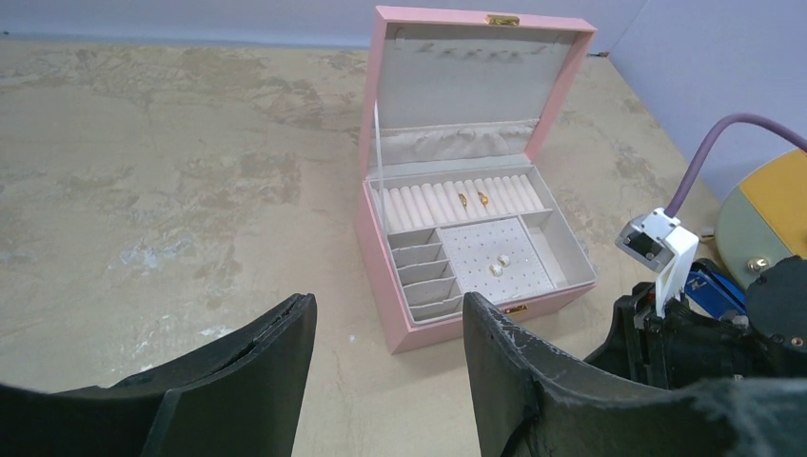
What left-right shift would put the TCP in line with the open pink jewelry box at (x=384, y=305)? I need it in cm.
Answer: left 1.8
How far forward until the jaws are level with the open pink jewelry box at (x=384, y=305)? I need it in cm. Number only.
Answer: 15.0
